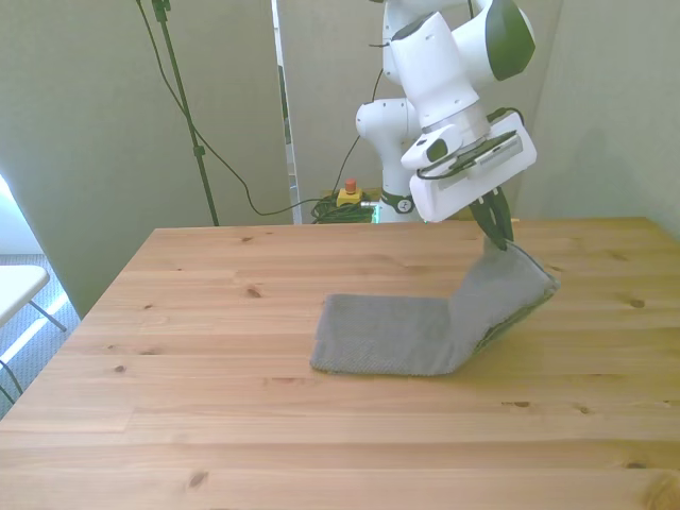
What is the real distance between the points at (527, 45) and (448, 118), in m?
0.151
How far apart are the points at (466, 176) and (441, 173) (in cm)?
4.2
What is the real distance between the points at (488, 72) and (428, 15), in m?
0.122
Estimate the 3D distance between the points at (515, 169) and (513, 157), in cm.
1.7
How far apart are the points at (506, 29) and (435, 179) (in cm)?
21.4
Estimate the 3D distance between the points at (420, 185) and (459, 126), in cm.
9.0
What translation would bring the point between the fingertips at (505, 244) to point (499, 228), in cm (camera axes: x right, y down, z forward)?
-1.6, -2.3, -2.0
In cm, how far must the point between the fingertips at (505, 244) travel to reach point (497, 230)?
3.5
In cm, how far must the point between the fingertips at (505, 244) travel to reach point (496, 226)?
4.0
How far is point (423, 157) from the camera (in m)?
0.558
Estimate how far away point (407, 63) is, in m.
0.547
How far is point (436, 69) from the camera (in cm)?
53.6
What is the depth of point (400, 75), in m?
0.570
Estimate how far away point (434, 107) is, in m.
0.559
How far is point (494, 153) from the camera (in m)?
0.605
